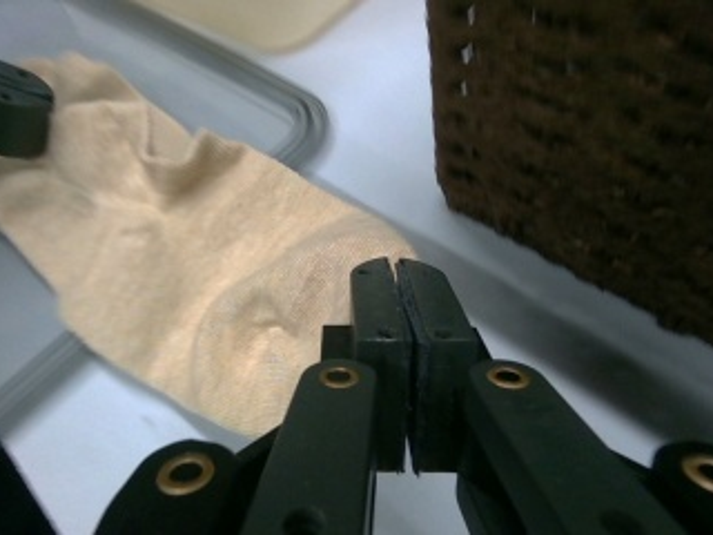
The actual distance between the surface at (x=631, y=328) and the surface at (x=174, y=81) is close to 23 centimetres.
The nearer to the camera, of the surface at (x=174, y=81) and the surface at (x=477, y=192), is the surface at (x=477, y=192).
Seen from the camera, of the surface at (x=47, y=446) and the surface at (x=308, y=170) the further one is the surface at (x=308, y=170).
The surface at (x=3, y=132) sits 15 centimetres from the camera.
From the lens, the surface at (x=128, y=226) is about 17 centimetres away.
